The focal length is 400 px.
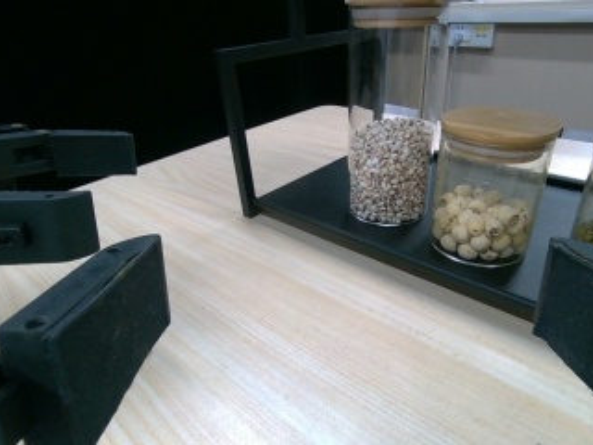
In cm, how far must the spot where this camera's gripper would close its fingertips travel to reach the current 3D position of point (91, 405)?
6.9

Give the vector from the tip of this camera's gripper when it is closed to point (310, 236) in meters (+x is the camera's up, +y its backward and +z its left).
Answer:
(-0.005, -0.212, 0.002)

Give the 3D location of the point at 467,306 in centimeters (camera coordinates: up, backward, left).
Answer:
(-5.1, -23.8, -10.3)

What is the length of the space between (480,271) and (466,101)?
1.919 m

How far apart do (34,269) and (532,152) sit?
347 mm

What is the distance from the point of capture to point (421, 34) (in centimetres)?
26.0

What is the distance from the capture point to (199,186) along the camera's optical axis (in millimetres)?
426

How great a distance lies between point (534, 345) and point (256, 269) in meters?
0.177

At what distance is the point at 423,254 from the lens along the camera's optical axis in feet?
0.904

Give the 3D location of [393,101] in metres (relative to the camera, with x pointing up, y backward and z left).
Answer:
(0.083, -0.274, -0.067)

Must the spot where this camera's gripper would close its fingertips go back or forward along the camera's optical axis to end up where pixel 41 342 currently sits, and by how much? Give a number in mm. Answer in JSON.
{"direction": "back", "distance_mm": 55}

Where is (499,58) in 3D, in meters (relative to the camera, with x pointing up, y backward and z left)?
(0.731, -1.750, -0.904)

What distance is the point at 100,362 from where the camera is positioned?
68mm

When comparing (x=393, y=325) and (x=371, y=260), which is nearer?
(x=393, y=325)

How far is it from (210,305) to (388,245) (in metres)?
0.125

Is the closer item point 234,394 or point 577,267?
point 577,267

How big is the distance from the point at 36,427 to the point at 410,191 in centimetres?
27.2

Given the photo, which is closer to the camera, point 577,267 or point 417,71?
point 577,267

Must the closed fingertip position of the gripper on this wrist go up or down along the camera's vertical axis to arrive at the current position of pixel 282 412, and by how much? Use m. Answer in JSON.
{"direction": "down", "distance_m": 0.080}

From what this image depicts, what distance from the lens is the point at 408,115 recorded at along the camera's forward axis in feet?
0.907

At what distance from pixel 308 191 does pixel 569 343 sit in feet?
1.004

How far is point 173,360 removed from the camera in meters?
0.217

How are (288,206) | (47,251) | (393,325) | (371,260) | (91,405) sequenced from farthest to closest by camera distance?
(288,206)
(371,260)
(393,325)
(47,251)
(91,405)

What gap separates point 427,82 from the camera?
271 millimetres

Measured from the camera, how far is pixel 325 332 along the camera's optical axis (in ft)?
0.746

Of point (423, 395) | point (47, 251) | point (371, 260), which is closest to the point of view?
point (47, 251)

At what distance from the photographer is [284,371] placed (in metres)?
0.206
